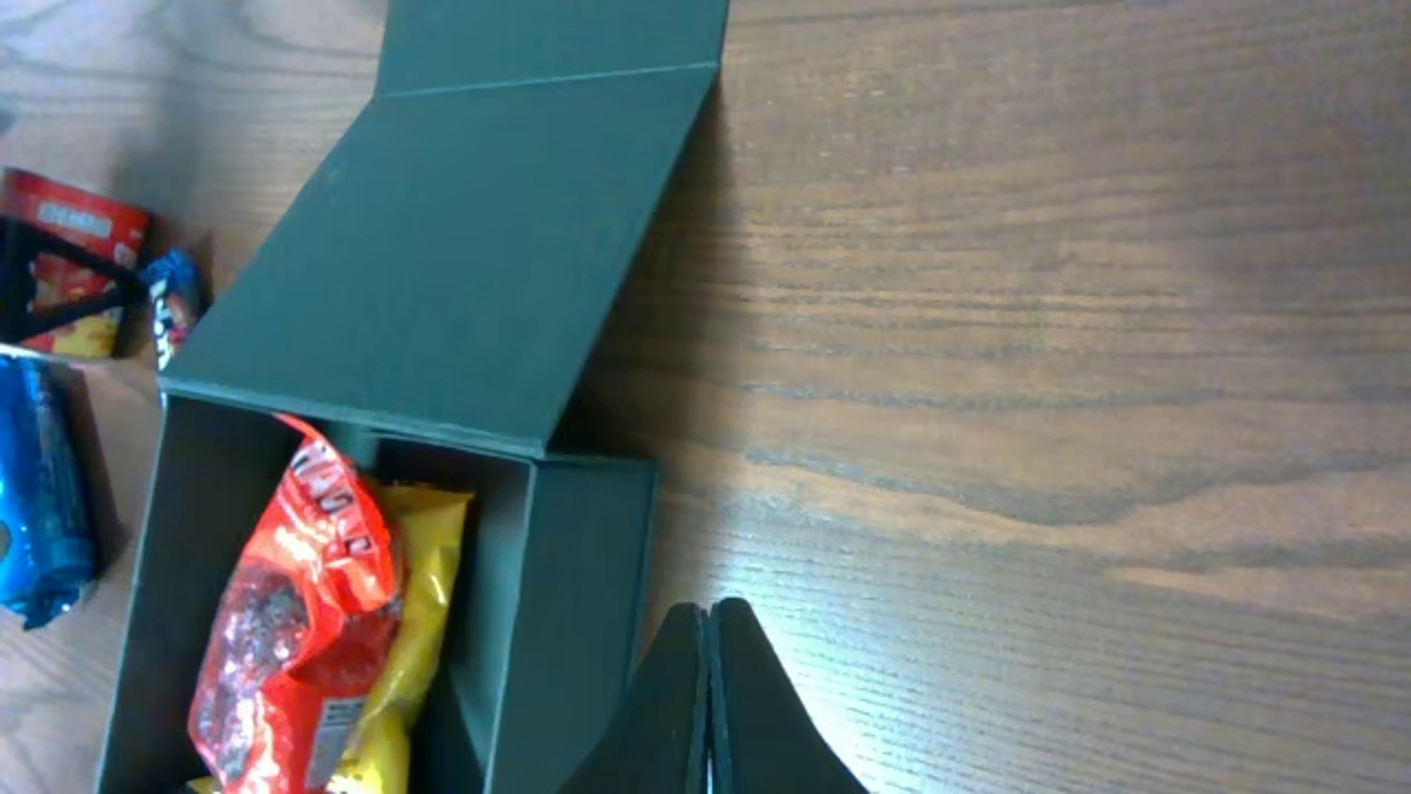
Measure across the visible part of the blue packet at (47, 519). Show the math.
True span ≈ 15.2 cm
Edge pixels: (47, 376), (47, 623)
Span in the image = 623 - 376 = 247 px
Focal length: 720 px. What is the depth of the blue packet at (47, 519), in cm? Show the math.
Depth = focal length × true span / span in the image = 720 × 15.2 / 247 = 44.3 cm
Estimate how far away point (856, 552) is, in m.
0.25
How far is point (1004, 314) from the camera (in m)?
0.24
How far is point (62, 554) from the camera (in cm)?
41.1
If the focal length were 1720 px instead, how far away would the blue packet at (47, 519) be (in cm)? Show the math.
Depth = focal length × true span / span in the image = 1720 × 15.2 / 247 = 105.8 cm
